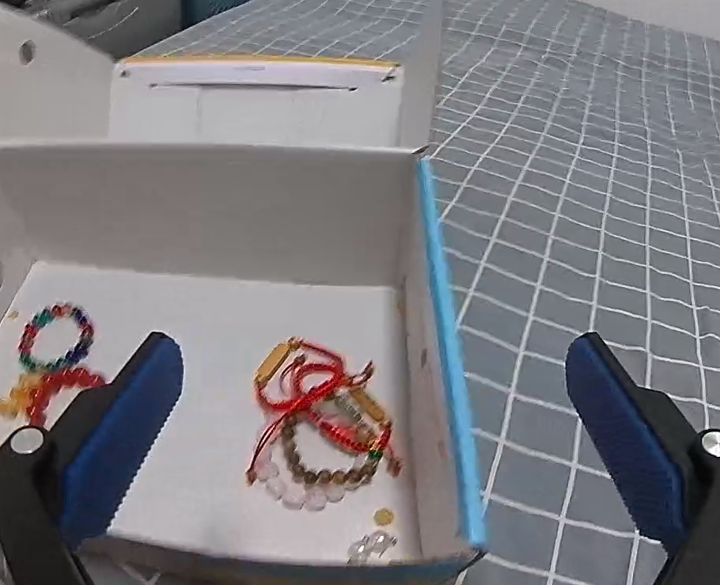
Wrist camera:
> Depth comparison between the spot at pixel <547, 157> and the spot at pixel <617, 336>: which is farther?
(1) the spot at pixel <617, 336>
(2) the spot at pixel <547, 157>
2
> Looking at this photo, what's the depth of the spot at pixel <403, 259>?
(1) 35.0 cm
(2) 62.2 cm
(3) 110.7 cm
1
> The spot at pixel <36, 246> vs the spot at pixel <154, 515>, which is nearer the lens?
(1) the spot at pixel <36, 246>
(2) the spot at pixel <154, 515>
2
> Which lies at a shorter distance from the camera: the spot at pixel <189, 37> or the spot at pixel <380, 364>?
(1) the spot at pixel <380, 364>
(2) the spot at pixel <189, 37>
1
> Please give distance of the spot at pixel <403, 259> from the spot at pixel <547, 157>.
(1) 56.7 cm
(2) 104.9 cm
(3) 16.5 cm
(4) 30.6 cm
4
